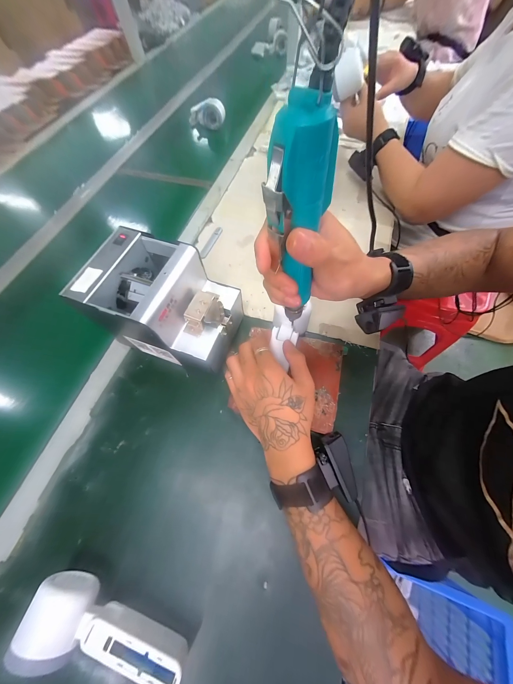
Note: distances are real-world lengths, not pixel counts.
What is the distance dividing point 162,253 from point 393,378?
51.0 cm

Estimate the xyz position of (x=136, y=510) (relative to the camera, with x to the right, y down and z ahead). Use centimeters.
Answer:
(-15.4, 21.8, 28.9)

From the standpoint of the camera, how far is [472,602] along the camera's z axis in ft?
1.529

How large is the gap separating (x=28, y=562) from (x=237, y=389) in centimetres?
32.8

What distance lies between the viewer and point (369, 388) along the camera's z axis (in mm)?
359

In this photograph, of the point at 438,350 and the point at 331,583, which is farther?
the point at 438,350

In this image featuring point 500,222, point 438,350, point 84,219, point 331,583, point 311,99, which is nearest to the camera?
point 311,99

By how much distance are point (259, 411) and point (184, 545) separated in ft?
0.652

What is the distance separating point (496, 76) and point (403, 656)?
72.9 cm

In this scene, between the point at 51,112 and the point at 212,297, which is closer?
the point at 212,297

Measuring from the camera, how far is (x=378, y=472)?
0.417m

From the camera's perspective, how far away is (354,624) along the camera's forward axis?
0.195 metres

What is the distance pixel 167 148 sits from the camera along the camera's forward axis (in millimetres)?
835

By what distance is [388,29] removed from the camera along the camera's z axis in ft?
2.936

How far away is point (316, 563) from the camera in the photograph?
21.7 cm

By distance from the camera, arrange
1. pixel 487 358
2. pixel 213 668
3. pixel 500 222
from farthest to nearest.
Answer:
pixel 487 358, pixel 500 222, pixel 213 668

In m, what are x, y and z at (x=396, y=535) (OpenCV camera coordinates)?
(0.238, 0.330, 0.382)

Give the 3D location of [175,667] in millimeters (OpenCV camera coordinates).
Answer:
(-76, 306, 211)

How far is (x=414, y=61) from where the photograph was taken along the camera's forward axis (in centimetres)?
48.7

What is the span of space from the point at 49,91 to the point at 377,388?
1.423 m

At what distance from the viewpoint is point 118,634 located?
21.8 centimetres

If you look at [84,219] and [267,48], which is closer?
[84,219]

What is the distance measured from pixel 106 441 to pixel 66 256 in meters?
0.484
